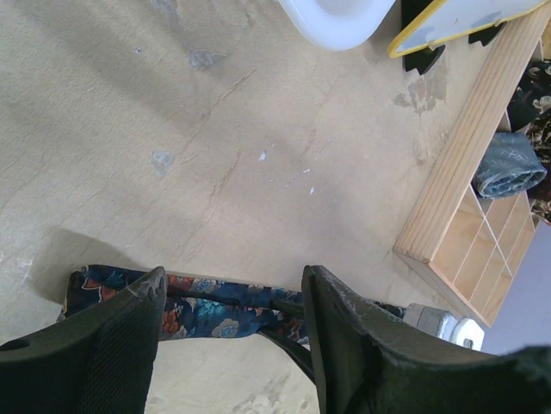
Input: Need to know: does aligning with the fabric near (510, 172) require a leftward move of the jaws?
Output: no
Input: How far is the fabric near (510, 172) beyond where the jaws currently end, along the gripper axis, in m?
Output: It's 0.257m.
